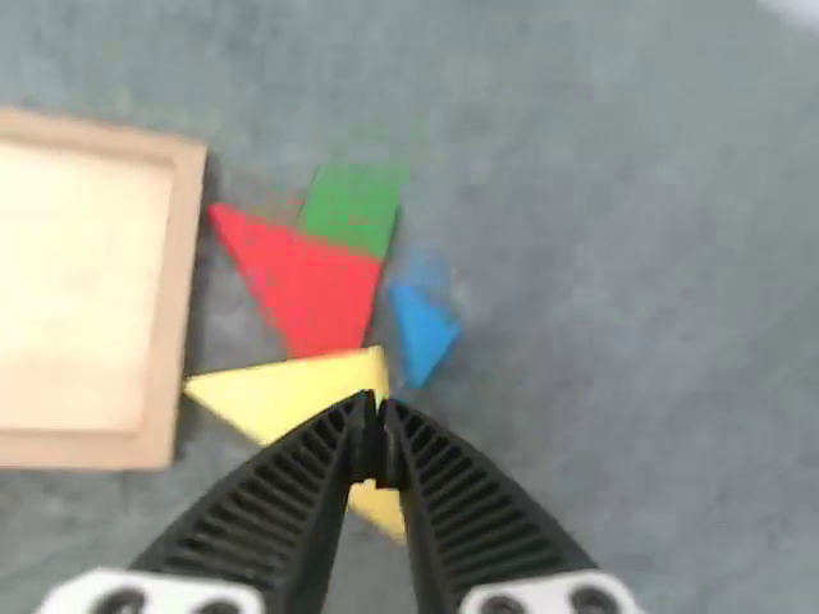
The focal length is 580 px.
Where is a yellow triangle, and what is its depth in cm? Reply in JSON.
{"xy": [288, 390], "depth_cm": 20.5}
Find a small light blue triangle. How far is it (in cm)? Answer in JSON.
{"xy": [421, 326], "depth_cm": 23.0}
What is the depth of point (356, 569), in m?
0.206
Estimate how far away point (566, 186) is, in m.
0.284
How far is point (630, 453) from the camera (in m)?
0.254
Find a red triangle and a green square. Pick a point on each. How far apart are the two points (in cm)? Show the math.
Red triangle: pixel (309, 283), depth ≈ 22.2 cm
Green square: pixel (352, 206), depth ≈ 24.3 cm
Difference in the image plane ≈ 3.6 cm
Depth difference = 24.3 - 22.2 = 2.1 cm
Distance = √(difference in the image plane² + depth difference²) = √(3.6² + 2.1²) = 4.2 cm
